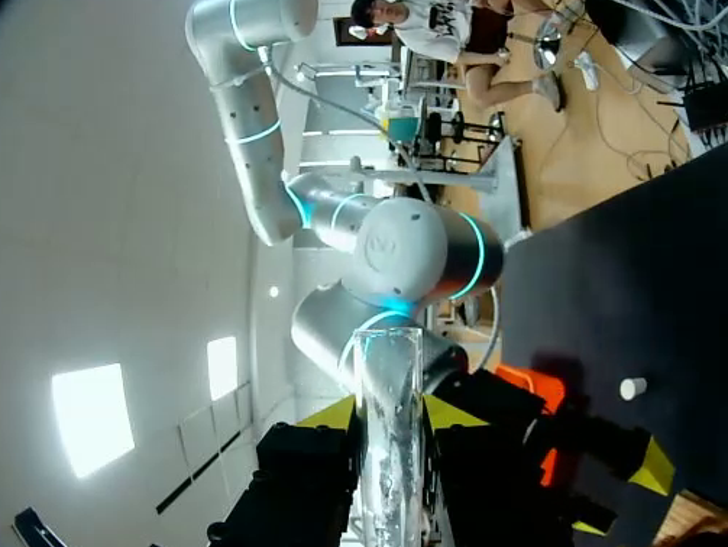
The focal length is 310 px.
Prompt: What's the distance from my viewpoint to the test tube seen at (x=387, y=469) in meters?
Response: 0.09m

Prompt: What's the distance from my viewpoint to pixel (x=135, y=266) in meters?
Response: 1.68m

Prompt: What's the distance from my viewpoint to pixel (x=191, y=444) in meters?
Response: 2.09m

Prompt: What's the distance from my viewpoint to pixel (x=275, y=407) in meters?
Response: 4.16m

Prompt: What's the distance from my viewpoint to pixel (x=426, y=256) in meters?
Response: 0.27m

